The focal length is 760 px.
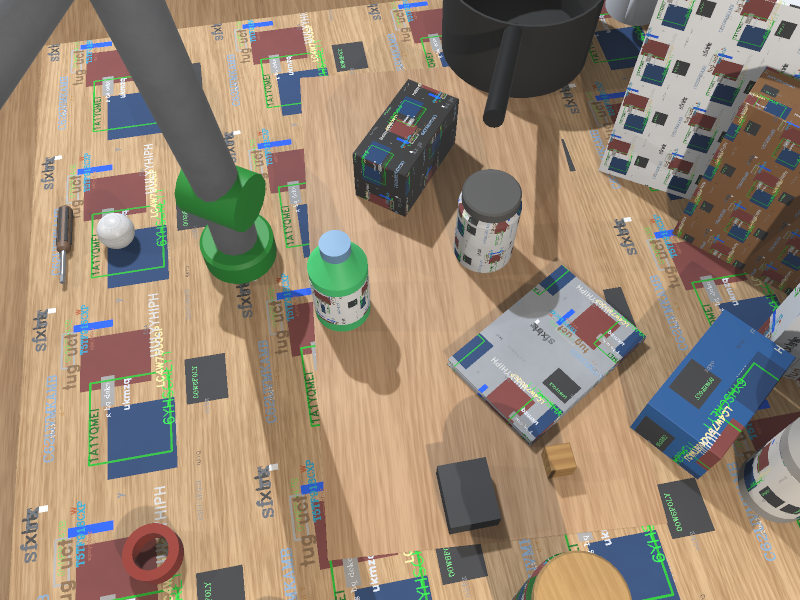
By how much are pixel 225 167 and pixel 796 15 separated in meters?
0.519

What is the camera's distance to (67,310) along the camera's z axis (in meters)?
0.819

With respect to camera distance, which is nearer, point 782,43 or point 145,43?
point 145,43

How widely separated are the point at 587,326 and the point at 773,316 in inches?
7.05

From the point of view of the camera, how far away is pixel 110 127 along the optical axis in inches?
37.34

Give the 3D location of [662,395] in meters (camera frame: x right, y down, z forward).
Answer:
(0.241, 0.088, 0.703)

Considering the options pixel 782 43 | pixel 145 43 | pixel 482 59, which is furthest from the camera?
pixel 482 59

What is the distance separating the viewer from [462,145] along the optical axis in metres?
0.934

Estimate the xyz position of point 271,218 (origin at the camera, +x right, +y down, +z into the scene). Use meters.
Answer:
(-0.148, -0.094, 0.880)

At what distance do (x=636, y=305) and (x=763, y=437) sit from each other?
18.0 cm

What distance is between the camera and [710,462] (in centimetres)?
69.0

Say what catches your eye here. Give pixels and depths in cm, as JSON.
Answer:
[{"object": "book", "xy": [545, 353], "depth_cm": 78.1}, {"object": "screwdriver", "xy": [64, 236], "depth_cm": 84.9}]

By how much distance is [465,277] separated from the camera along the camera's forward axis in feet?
2.756

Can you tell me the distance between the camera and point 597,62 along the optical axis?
1.005 meters

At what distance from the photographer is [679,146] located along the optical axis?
0.834 metres

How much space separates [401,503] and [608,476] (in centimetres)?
19.9

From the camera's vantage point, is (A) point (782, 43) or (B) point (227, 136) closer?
(A) point (782, 43)

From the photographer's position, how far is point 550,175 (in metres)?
0.911
